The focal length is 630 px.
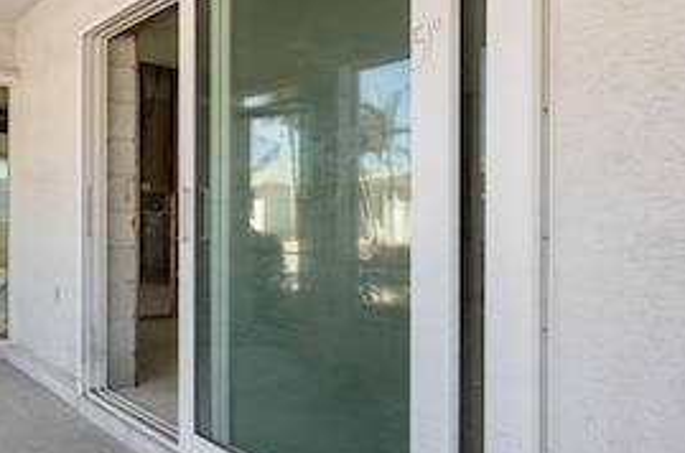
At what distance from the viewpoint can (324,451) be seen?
6.73ft

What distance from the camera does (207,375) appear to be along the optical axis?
2.49m

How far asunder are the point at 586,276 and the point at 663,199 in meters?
0.21

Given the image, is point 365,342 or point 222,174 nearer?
point 365,342

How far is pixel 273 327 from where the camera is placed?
223 cm

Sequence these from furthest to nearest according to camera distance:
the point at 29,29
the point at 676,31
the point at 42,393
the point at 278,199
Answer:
the point at 29,29 → the point at 42,393 → the point at 278,199 → the point at 676,31

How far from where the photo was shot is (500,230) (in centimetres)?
161

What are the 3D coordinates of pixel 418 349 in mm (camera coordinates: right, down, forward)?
(172, 327, 1733)

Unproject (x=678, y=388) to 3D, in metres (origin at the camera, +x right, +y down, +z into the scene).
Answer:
(0.63, 0.32, 1.43)

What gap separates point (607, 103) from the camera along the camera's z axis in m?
1.52

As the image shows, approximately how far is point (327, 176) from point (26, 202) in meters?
3.03

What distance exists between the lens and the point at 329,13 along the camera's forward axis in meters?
2.04

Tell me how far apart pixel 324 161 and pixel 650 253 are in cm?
92

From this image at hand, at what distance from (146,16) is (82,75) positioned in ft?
1.82

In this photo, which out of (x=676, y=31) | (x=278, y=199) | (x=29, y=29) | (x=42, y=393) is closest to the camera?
(x=676, y=31)

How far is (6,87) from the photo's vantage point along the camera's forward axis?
4.53m

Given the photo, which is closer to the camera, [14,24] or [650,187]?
[650,187]

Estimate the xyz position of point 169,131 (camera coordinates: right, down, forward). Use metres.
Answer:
(-2.06, -1.11, 7.05)

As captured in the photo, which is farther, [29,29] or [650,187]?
[29,29]

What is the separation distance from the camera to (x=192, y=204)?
2486 mm

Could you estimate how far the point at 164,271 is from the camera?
711 centimetres

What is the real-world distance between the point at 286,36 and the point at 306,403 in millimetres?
1240

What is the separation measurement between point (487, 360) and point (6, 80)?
13.3 ft
